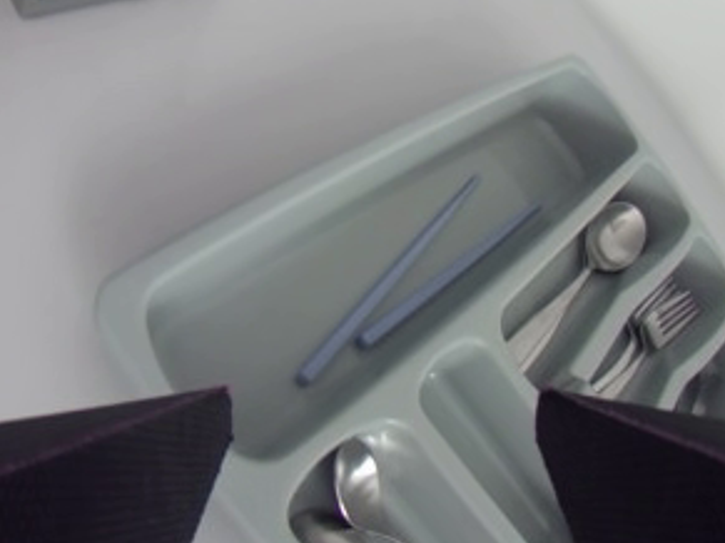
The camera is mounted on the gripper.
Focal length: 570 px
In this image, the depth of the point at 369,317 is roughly 26 centimetres.
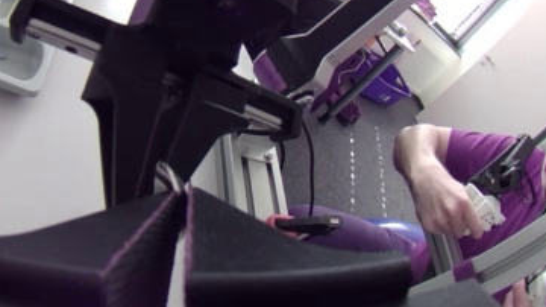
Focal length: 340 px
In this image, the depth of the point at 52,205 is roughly 29 centimetres.
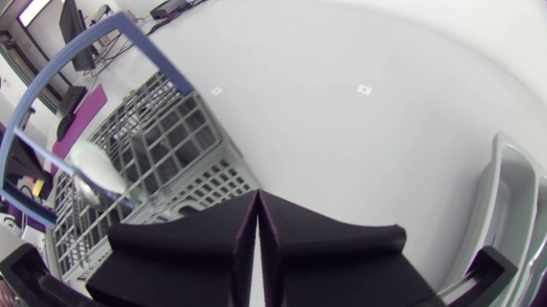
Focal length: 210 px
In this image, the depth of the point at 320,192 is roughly 22 centimetres.
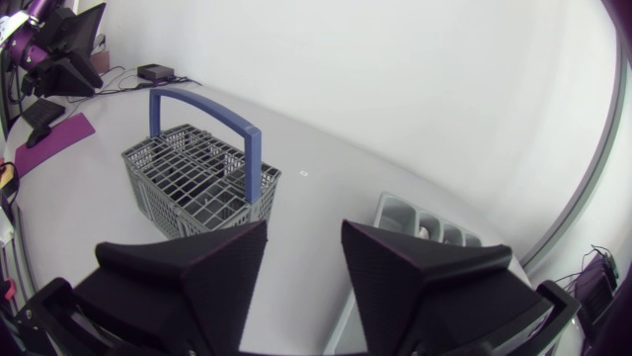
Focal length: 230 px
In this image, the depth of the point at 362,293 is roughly 8 centimetres.
